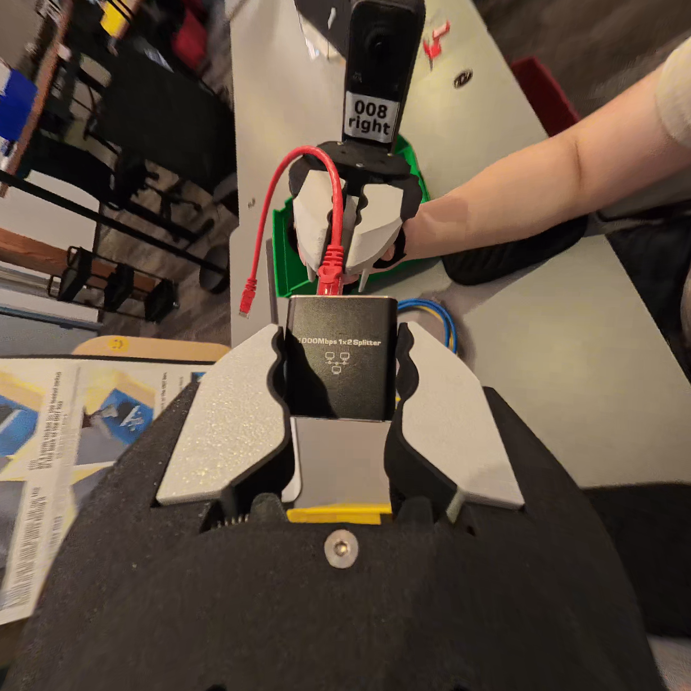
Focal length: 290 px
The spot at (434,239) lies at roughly 33.1 cm from the camera.
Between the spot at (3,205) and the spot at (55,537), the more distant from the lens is the spot at (3,205).
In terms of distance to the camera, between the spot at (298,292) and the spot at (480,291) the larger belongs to the spot at (298,292).
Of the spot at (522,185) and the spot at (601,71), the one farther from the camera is the spot at (601,71).
